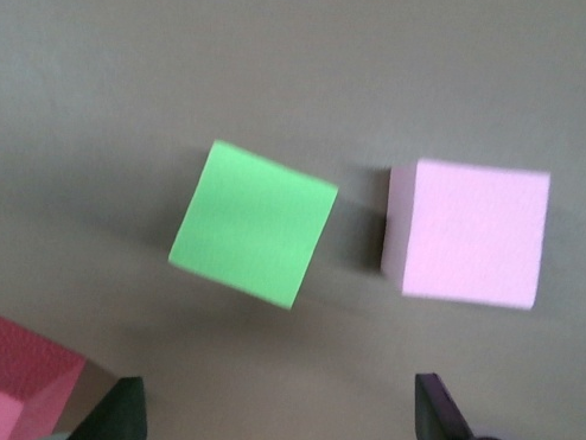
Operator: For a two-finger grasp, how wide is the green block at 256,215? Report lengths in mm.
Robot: approx. 55 mm
